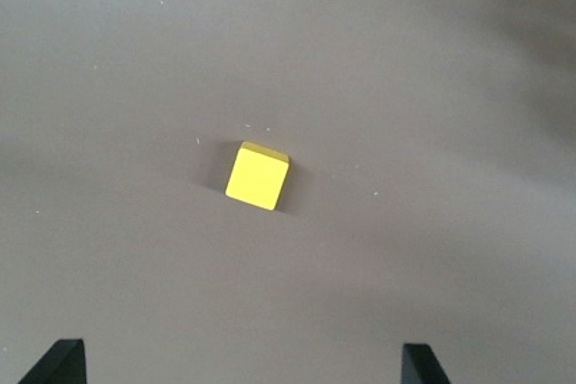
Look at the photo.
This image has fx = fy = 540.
If I'm looking through this camera, how far away is the yellow block?
Answer: Around 518 mm
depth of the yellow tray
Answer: Not found
